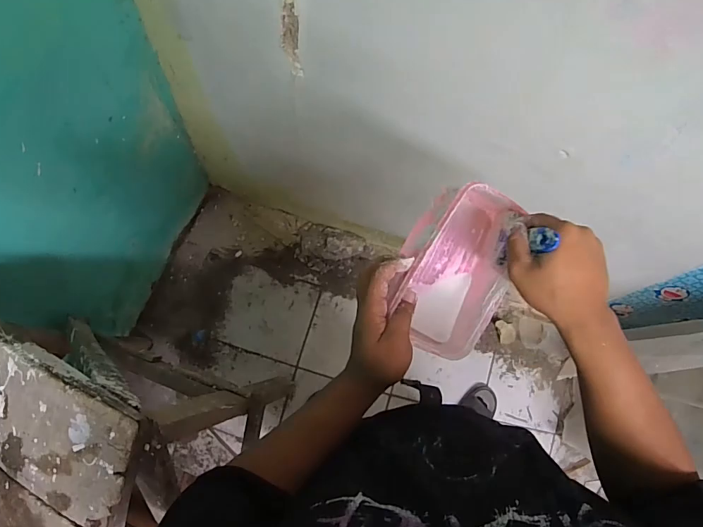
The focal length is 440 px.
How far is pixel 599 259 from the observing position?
0.342m

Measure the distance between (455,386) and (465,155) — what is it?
0.840m

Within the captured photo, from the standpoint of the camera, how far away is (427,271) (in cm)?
50.2

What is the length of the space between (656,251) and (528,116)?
1.759 feet

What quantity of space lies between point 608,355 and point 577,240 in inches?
4.05

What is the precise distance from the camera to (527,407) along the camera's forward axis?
52.99 inches

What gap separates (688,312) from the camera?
102.3 cm

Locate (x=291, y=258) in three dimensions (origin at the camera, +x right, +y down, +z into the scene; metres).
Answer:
(-0.199, -0.018, 1.426)

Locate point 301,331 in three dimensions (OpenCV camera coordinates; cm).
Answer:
(-16.1, 21.4, 136.8)

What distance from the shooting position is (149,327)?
132.6cm

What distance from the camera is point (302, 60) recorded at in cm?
72.8

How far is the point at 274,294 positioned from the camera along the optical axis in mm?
1397

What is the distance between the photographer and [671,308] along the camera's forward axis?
105.7 centimetres

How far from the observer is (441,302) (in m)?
0.505

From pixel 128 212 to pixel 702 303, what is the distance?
1605 millimetres

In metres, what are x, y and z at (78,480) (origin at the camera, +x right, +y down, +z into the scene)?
(-0.297, 0.222, 0.350)

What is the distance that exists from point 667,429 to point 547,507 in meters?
0.148
